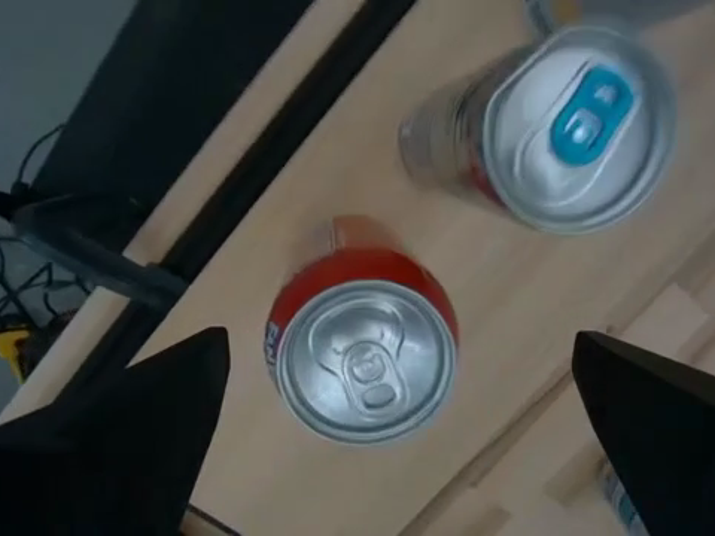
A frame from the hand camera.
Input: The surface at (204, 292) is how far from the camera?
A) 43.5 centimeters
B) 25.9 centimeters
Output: B) 25.9 centimeters
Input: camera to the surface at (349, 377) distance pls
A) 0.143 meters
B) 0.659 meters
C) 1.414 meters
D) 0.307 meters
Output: A) 0.143 meters
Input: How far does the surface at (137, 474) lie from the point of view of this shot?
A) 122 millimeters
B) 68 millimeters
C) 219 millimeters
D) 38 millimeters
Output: B) 68 millimeters
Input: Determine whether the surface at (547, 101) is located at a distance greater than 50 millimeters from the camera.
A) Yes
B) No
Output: A) Yes
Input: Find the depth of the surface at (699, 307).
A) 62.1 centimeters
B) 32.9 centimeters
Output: B) 32.9 centimeters
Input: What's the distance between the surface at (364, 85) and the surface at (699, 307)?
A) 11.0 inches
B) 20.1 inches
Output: A) 11.0 inches
